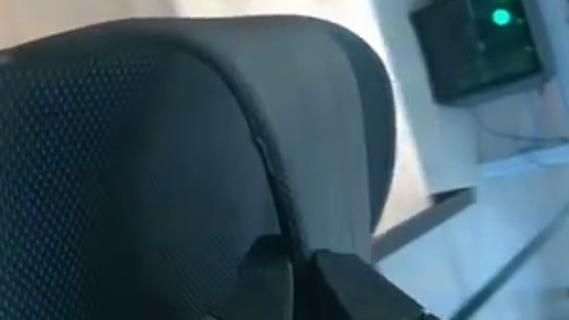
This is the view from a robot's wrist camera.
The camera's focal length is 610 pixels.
From the camera's point of view, which is nearer: the point at (552,313) or the point at (455,48)?
Answer: The point at (455,48) is closer.
Depth order question: does the point at (441,140) come after the point at (68,258) going away from the camera? Return a boolean.
Answer: true
Quick one: depth of the point at (541,46), in m?
Answer: I'd say 2.61 meters.
Guess how far the point at (471,288) is from the lens. [m]
Answer: It's 2.63 meters away.
